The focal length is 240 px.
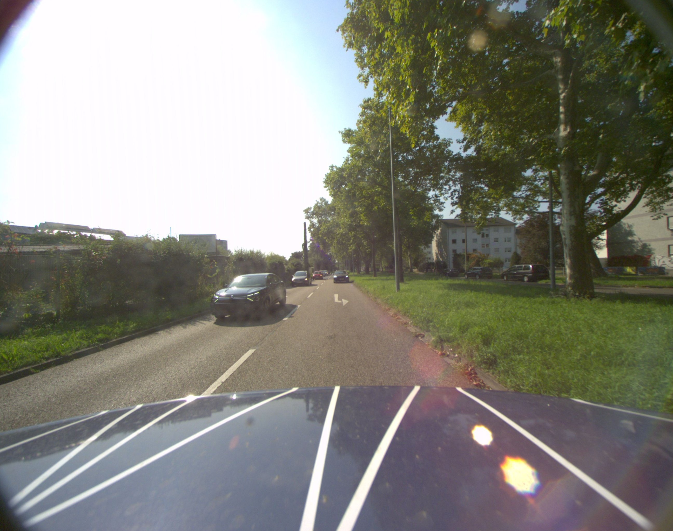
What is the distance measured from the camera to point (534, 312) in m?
5.86

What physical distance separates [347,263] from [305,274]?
4550cm

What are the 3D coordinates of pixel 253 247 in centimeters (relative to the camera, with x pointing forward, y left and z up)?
(1823, 655, 155)

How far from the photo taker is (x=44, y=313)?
639 centimetres

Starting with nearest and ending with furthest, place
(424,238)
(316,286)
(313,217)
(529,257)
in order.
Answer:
(316,286) → (529,257) → (313,217) → (424,238)

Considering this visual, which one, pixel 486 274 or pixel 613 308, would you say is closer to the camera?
pixel 613 308

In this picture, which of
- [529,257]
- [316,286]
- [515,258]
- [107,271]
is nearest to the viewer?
[107,271]

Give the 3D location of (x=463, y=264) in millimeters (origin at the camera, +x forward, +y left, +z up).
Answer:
(48546, -25865, 721)

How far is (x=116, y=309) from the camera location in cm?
781

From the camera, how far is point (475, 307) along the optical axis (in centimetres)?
694

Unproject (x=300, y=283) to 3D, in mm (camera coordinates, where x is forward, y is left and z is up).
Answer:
(23908, 3747, -1584)

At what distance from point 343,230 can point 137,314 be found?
20.6m

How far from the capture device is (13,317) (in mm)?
5746

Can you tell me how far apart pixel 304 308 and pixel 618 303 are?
419 inches

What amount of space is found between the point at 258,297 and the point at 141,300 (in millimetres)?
5436

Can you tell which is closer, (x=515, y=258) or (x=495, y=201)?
(x=495, y=201)

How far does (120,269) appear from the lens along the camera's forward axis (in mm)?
8465

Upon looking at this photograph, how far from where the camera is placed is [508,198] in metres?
27.2

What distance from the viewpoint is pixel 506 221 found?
211 feet

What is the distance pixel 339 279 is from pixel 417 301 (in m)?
18.4

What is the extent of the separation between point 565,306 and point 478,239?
66061 millimetres

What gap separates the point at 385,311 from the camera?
8.66 meters
